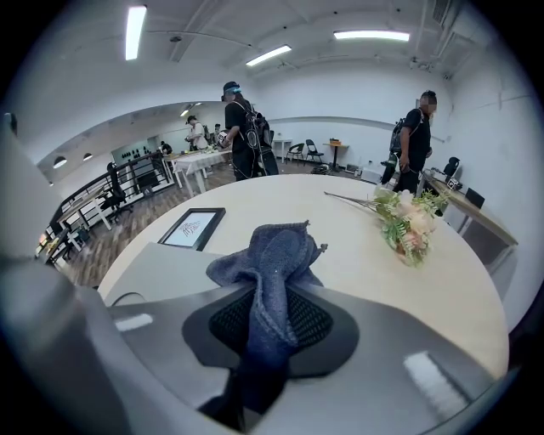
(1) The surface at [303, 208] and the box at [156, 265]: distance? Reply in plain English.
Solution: Straight-line distance, the surface at [303, 208] to the box at [156, 265]: 0.334 metres.
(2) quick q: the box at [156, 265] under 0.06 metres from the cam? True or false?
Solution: false
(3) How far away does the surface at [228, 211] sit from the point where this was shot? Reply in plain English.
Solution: From the lens, the surface at [228, 211] is about 0.345 metres away.
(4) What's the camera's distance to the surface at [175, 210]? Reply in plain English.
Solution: The range from the camera to the surface at [175, 210] is 0.371 metres.
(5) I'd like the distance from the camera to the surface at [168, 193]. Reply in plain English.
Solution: The surface at [168, 193] appears at a camera distance of 2.533 metres.
